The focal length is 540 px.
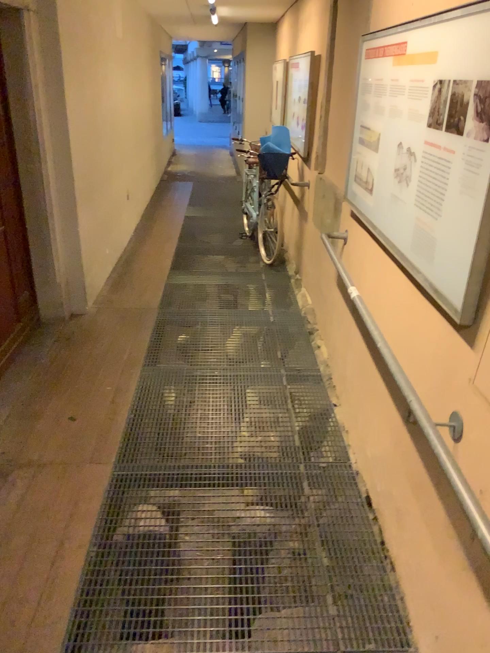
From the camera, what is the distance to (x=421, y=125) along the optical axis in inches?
77.7

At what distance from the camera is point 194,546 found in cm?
223

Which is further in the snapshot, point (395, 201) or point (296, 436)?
point (296, 436)

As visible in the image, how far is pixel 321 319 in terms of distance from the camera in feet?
13.3

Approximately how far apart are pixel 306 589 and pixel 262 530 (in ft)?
1.09

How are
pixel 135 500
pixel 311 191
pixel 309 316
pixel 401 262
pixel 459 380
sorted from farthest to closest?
pixel 311 191
pixel 309 316
pixel 135 500
pixel 401 262
pixel 459 380

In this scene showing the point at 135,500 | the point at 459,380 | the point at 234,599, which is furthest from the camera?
the point at 135,500

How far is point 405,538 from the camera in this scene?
2.02 m

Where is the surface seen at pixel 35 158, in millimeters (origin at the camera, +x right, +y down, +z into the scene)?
(-1409, -1092, 3654)

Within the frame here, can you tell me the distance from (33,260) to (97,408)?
140 centimetres

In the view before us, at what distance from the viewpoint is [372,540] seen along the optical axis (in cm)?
227

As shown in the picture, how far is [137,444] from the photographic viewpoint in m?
2.83

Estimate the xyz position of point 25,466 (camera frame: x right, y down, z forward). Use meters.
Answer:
(-1.06, 0.72, 2.63)

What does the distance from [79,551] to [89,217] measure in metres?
2.87

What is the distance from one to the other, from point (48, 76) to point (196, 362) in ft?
7.00

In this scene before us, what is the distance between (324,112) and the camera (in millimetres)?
4594

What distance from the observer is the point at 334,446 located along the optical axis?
2896mm

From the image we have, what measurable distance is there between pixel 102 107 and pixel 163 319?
6.27ft

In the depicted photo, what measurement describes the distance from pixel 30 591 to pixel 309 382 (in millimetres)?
2030

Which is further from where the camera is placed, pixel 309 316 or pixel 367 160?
pixel 309 316

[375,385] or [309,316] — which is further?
[309,316]

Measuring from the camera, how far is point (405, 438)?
2.07 m

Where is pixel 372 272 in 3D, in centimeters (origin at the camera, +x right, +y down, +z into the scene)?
(65, -23, 271)
